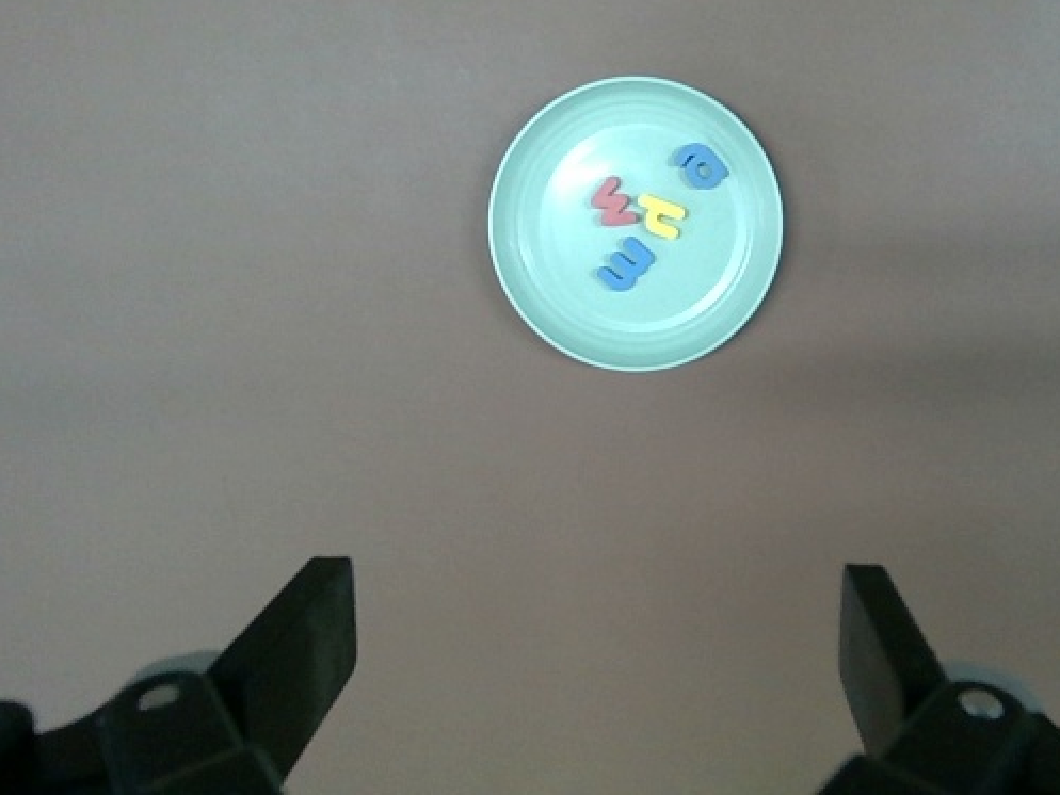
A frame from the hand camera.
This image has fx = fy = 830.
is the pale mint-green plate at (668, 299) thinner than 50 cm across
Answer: yes
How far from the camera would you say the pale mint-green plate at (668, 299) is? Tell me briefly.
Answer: Somewhere near 58.5 cm.
